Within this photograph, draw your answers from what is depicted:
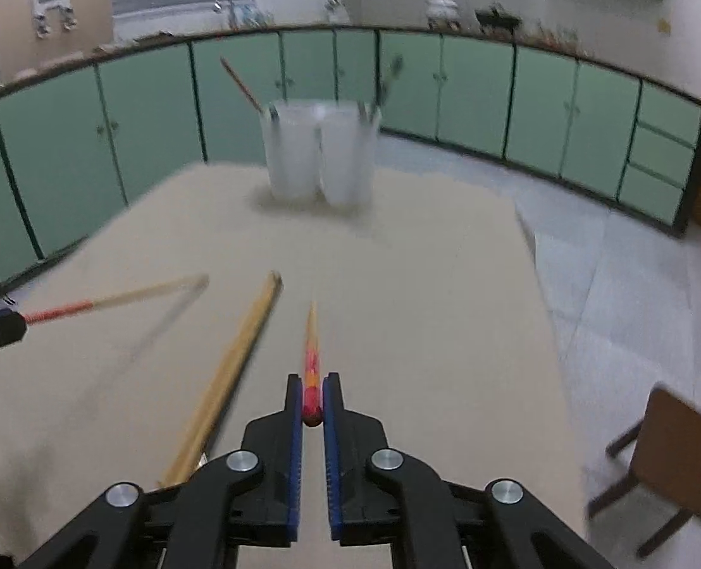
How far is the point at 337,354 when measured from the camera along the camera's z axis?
30.9 cm

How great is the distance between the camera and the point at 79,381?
10.45 inches

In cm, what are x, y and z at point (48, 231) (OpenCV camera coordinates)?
(-117.9, -21.3, 118.1)

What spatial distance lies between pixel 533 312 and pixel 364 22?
318.2cm

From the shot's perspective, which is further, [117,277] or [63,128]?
[63,128]

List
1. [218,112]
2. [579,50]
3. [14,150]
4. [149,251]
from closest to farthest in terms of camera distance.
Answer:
[149,251]
[14,150]
[218,112]
[579,50]

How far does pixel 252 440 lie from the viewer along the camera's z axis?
0.086 m

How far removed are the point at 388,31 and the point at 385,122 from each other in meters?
0.654

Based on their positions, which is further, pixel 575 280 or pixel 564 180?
pixel 564 180

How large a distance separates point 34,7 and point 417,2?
2510 mm

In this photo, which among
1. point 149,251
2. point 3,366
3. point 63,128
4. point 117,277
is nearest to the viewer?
point 3,366

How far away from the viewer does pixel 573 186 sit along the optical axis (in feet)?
6.260

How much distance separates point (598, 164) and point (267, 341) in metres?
2.138

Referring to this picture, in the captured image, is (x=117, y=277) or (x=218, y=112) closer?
(x=117, y=277)

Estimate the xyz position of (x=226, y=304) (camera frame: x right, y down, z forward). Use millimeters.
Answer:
(-117, 19, 354)

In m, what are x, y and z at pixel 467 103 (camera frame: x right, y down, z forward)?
(0.721, -1.076, 2.081)

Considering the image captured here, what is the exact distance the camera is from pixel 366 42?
214.7cm

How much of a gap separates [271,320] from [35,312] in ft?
0.923

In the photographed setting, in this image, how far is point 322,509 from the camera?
8.12 inches

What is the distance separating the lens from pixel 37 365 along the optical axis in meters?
0.271

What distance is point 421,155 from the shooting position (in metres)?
2.218

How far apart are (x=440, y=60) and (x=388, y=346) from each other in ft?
7.473

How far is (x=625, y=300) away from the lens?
3.828 ft
